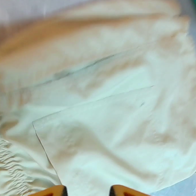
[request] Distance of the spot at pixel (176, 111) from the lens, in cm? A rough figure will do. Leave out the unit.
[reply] 31
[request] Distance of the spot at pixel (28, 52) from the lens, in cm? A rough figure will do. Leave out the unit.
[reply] 19
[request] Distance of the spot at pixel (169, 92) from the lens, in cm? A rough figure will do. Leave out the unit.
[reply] 30
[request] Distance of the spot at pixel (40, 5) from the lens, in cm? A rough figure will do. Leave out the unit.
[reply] 21
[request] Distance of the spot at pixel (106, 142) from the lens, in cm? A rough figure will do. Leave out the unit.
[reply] 24
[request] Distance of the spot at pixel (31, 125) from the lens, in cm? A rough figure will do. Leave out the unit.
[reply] 19
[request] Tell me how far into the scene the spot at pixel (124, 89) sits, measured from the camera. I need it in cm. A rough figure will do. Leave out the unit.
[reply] 25
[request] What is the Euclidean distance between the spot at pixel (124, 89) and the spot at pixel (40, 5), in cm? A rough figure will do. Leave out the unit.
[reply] 16
